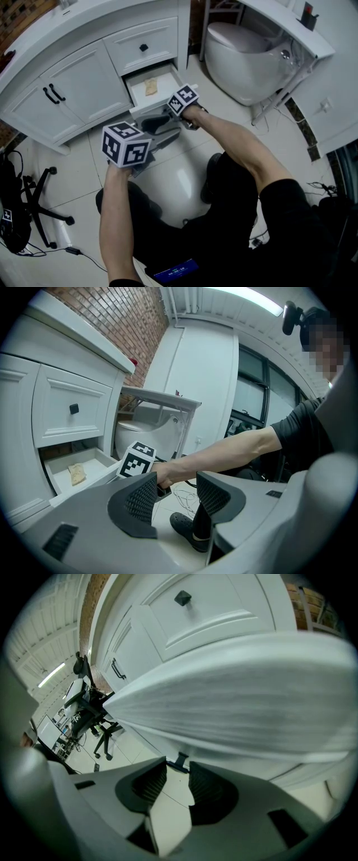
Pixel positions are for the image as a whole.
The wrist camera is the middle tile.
Query: Estimate how far from the lens point (146, 385) is. Answer in millimetres. Just the number.
Result: 1253
Query: Of point (219, 365) and point (212, 450), which is a longer way from the camera?
Result: point (219, 365)
Query: How distant is point (219, 365) from point (146, 385)? Answer in millimetres. Just the number.
Result: 1247
Query: As seen in the photo, which lies farther from the camera: point (226, 406) or point (101, 441)?
Result: point (226, 406)
Query: Where along the depth axis is point (231, 450), counting from the camera? Answer in millimetres. Just the number.
Result: 200
Query: Depth to point (151, 429), please. Answer in millimetres. Just the number.
Result: 698
